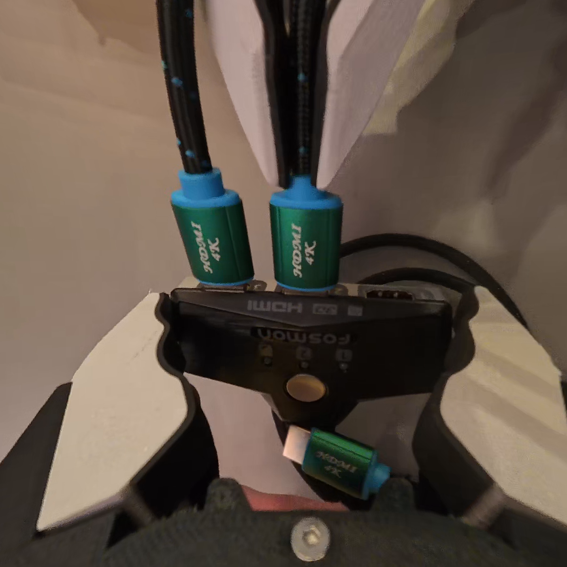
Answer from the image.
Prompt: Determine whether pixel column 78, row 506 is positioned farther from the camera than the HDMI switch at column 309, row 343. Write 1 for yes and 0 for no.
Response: 0

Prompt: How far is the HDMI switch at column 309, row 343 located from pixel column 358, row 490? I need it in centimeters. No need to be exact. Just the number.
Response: 7

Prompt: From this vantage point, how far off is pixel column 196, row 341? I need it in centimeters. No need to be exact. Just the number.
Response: 12

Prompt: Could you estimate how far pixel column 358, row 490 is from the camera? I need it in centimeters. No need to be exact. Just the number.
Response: 12

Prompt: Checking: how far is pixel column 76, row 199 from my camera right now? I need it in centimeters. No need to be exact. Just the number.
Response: 23

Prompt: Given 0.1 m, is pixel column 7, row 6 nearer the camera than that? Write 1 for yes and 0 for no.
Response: 0

